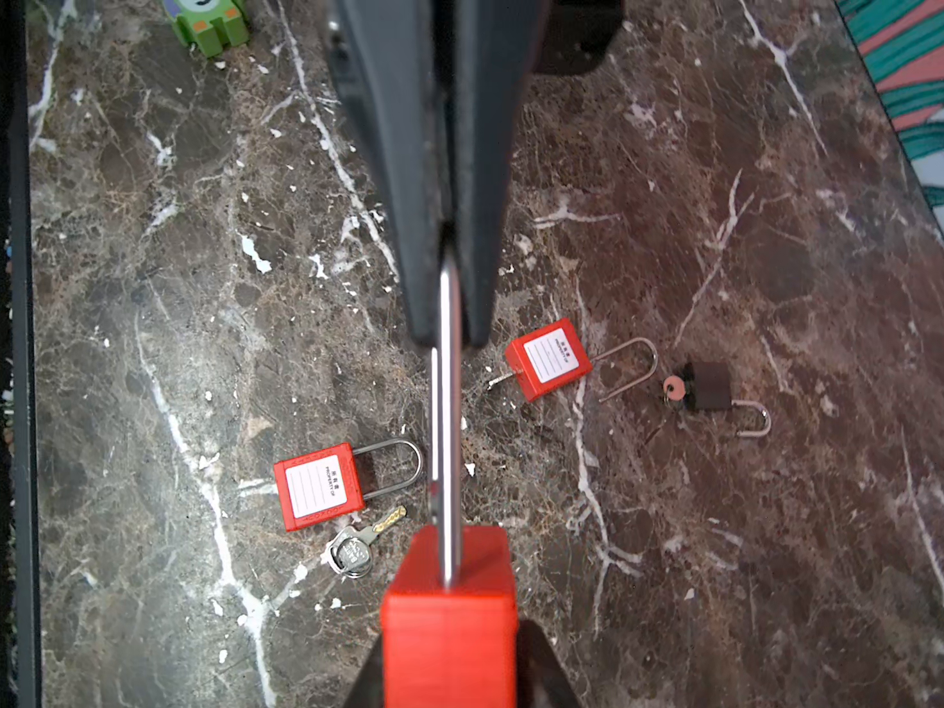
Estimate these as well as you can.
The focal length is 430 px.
<question>To line up with the red padlock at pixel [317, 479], should the gripper sidestep left or right?
A. right
B. left</question>
<answer>B</answer>
<question>Is it true that advancing the gripper 20 centimetres would make its fingertips overshoot the silver key?
A. No
B. Yes</question>
<answer>B</answer>
<question>Quick check: is the silver key on the right side of the gripper?
A. Yes
B. No</question>
<answer>B</answer>
